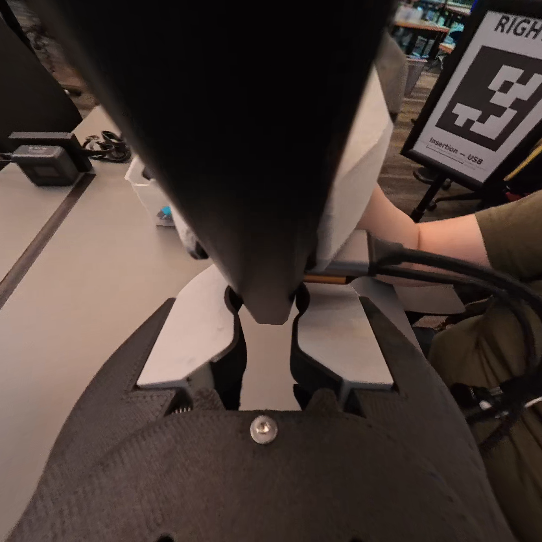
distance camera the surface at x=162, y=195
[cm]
36.4 centimeters

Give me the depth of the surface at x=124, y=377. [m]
0.064 meters

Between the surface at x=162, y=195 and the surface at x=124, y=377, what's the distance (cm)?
36.2 centimeters

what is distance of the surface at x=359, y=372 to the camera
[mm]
65 millimeters

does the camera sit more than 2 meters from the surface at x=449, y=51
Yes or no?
Yes

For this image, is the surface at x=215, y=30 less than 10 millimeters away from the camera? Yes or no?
No

